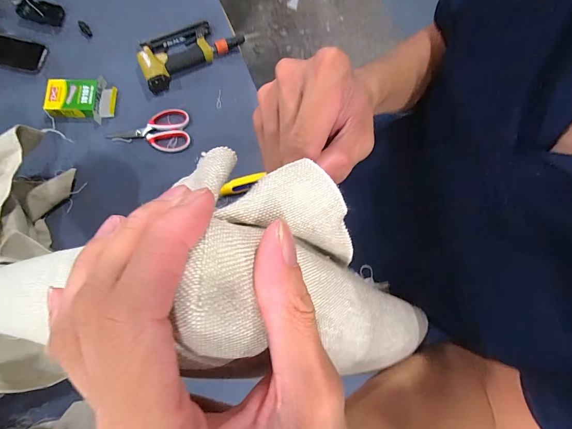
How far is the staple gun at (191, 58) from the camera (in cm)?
73.9
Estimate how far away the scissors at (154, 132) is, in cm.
70.2
